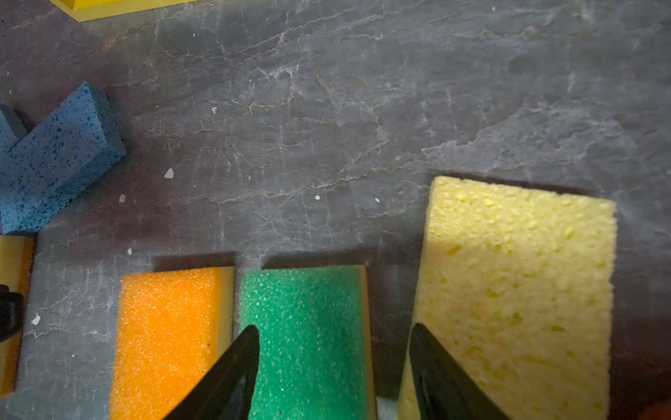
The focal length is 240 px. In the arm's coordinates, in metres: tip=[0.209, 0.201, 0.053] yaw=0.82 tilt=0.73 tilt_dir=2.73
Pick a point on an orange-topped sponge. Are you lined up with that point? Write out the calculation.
Orange-topped sponge: pixel (175, 307)
Spot straight below the gripper: (341, 323)
Gap right in the picture ≈ -0.101 m
Gap up in the picture ≈ 0.004 m
Picture right, in the arm's axes = (cos(yaw), sin(yaw)) = (cos(0.82), sin(0.82)) = (0.682, 0.731)
Picture up, in the arm's axes = (-sin(yaw), cos(yaw)) = (-0.731, 0.682)
Move = gap right * picture right + gap up * picture up = -0.101 * (0.682, 0.731) + 0.004 * (-0.731, 0.682) = (-0.072, -0.071) m
Target = tip + move = (0.209, 0.201) + (-0.072, -0.071) = (0.137, 0.130) m
Length of the move = sqrt((-0.072)^2 + (-0.071)^2) = 0.101 m
Lined up (within 0.02 m)? 0.101 >= 0.02, so no
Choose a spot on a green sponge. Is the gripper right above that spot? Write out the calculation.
Green sponge: pixel (306, 307)
Spot straight below the gripper: (341, 323)
Gap right in the picture ≈ -0.019 m
Gap up in the picture ≈ 0.007 m
Picture right, in the arm's axes = (cos(yaw), sin(yaw)) = (cos(0.82), sin(0.82)) = (0.682, 0.731)
Picture up, in the arm's axes = (-sin(yaw), cos(yaw)) = (-0.731, 0.682)
Move = gap right * picture right + gap up * picture up = -0.019 * (0.682, 0.731) + 0.007 * (-0.731, 0.682) = (-0.018, -0.009) m
Target = tip + move = (0.209, 0.201) + (-0.018, -0.009) = (0.191, 0.192) m
Length of the move = sqrt((-0.018)^2 + (-0.009)^2) = 0.02012 m
Lined up (within 0.02 m)? 0.02012 >= 0.02, so no
